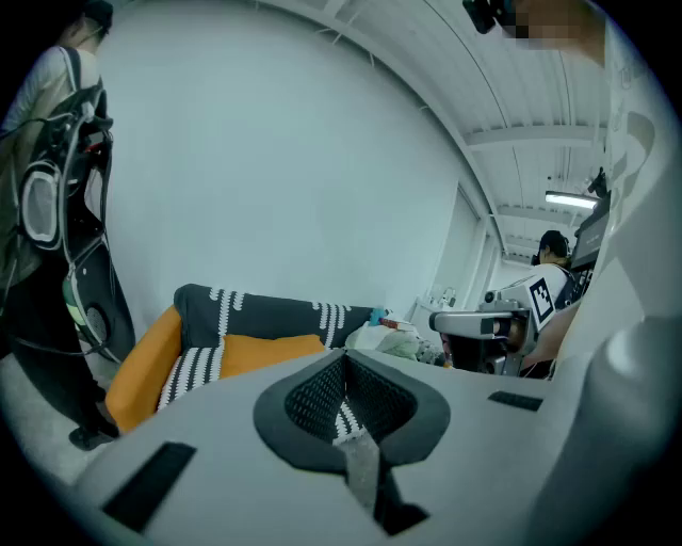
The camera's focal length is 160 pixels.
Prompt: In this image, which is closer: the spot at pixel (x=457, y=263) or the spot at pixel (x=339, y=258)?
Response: spot at pixel (x=339, y=258)

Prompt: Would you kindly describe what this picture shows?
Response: A fisheye view over a gripper shows an orange sofa with a dark and white striped cover against a pale wall, a person wearing a backpack-like device on the left, and another gripper device and a person in a dark cap on the right.

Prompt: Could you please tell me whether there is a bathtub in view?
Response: No, there is no bathtub in view.

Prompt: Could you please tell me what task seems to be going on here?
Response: Possibly tidying around a sofa

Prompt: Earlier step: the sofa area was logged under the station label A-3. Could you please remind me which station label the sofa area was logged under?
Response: Station label A-3

